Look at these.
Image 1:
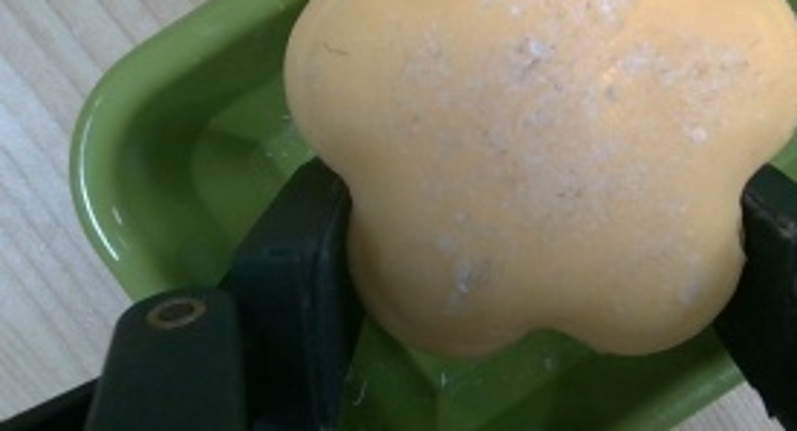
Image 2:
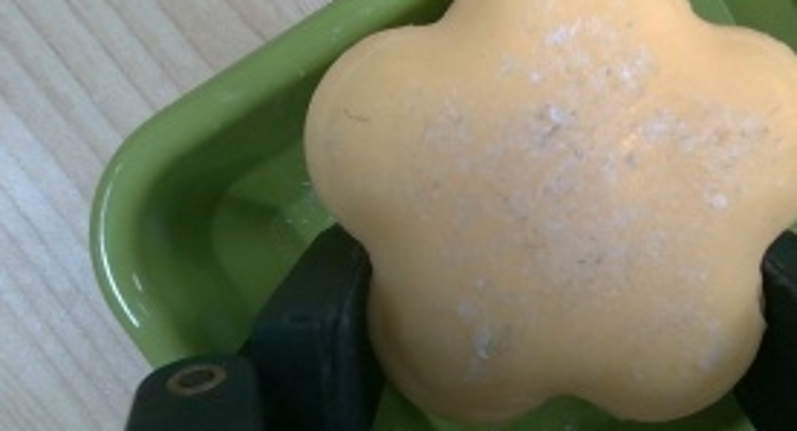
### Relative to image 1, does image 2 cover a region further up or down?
up

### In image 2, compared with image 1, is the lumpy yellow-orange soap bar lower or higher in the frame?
lower

